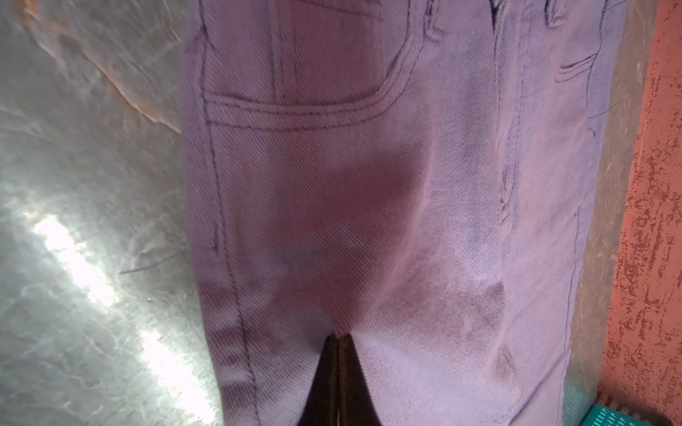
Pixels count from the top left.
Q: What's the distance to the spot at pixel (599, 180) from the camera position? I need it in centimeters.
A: 30.7
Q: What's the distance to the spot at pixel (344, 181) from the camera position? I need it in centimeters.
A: 12.0
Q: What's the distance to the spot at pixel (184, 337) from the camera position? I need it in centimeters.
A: 10.4
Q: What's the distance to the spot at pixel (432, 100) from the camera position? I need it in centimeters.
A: 13.6
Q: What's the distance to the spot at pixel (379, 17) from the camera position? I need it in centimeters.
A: 11.6
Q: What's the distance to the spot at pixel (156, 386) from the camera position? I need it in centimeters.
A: 10.2
